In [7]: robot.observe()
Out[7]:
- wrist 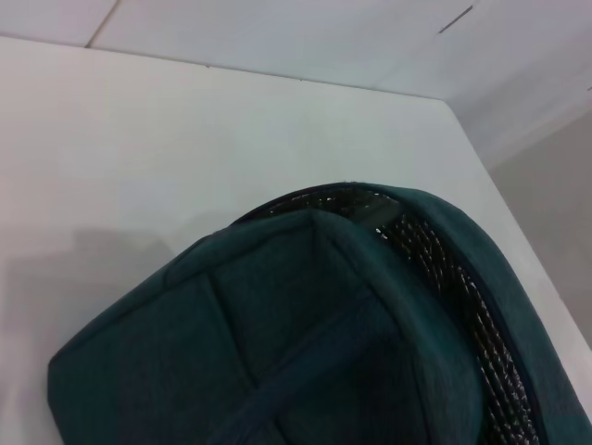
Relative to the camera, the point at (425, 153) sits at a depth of 73.9 centimeters.
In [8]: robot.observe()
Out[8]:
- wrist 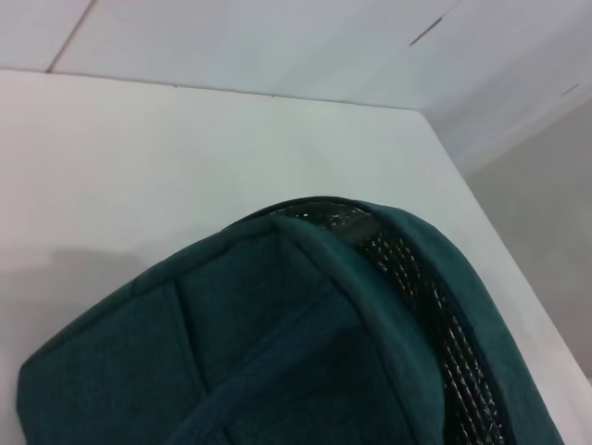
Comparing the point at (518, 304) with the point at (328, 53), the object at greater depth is the point at (518, 304).
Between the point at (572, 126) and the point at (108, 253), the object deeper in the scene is the point at (572, 126).
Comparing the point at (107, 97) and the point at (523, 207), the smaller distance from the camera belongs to the point at (107, 97).
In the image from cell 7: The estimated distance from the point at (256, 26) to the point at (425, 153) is 34.9 centimeters.
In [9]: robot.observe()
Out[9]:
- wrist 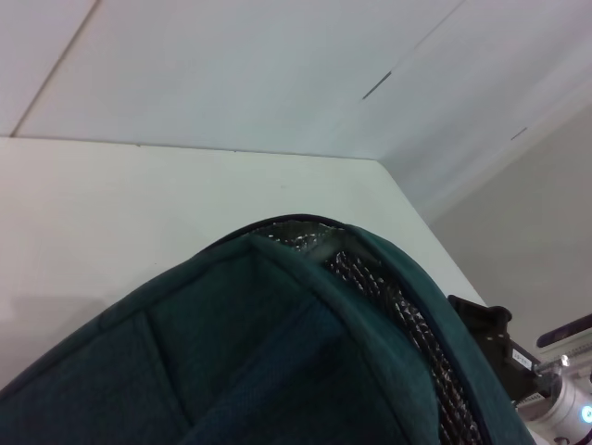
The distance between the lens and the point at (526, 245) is 156.2 centimeters.
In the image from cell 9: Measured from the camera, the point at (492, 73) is 82.5 centimeters away.
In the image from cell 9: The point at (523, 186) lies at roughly 156.8 centimeters from the camera.
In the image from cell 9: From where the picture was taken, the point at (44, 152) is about 41.0 centimeters away.
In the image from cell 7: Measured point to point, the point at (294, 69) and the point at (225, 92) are 10.1 centimeters apart.
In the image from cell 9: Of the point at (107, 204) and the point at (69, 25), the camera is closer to the point at (69, 25).
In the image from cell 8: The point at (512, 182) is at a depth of 160.8 centimeters.
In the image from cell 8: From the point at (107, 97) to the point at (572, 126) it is 139.6 centimeters.
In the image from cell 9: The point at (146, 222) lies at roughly 44.3 centimeters from the camera.
